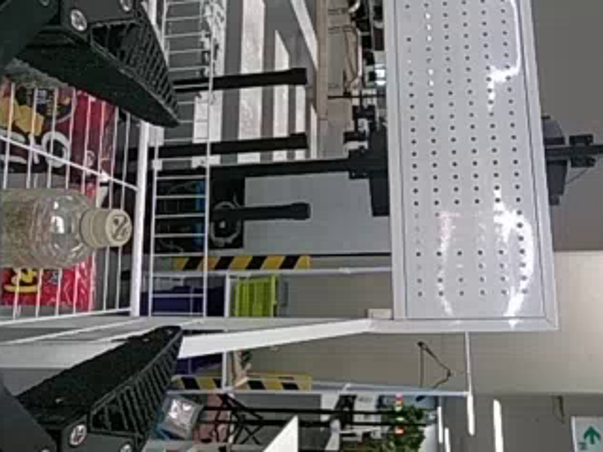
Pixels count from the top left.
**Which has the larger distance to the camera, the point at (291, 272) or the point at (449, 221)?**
That's the point at (291, 272).

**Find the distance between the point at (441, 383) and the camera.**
Depth: 177cm.

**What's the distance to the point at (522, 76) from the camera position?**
Roughly 50cm from the viewpoint.

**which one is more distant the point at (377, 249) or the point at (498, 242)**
Probably the point at (377, 249).

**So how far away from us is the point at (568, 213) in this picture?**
267cm, roughly.

